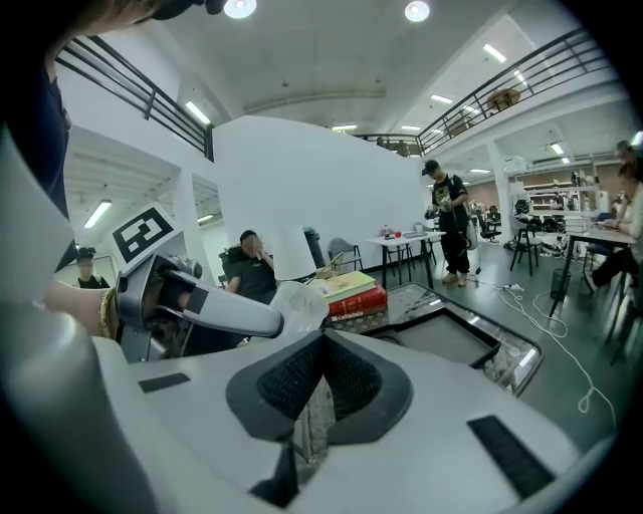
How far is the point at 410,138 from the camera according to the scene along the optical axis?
3911mm

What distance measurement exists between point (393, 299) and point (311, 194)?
2.328 meters

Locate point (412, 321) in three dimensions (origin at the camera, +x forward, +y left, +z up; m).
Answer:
(0.398, -0.273, -0.197)

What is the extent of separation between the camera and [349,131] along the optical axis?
4.271 m

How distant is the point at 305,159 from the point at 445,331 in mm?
2921

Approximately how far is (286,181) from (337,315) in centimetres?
251.6

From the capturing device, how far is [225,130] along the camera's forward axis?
219.9 centimetres

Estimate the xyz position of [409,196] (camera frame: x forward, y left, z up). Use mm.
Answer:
(2786, -1817, 1260)

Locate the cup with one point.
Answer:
(293, 305)

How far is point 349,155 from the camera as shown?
8.241 ft

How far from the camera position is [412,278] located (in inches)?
86.80

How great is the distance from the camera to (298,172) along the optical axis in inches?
95.76

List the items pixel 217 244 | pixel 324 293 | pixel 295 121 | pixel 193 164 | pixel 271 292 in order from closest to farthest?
1. pixel 324 293
2. pixel 271 292
3. pixel 193 164
4. pixel 295 121
5. pixel 217 244

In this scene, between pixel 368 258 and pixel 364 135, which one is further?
pixel 364 135

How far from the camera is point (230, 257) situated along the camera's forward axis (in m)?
1.520

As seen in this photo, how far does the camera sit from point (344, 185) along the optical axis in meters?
2.563

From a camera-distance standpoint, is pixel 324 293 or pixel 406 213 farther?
pixel 406 213

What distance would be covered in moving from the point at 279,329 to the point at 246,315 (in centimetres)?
3.0
